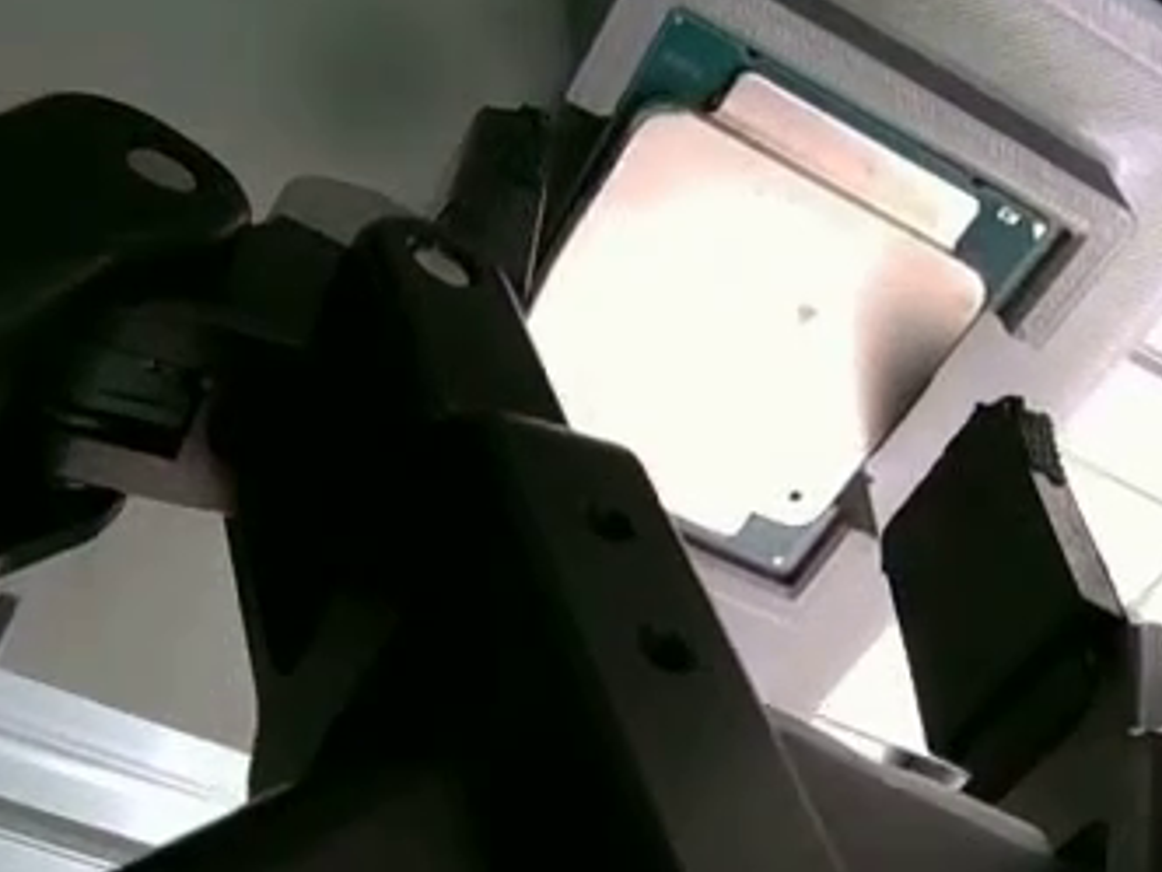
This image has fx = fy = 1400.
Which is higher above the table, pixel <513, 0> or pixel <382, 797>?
pixel <382, 797>
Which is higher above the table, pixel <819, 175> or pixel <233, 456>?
pixel <233, 456>
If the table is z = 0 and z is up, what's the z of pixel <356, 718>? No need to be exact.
0.08 metres
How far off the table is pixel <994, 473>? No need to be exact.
0.03 metres
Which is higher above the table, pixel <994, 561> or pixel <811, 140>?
pixel <994, 561>
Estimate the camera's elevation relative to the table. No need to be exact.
0.14 metres
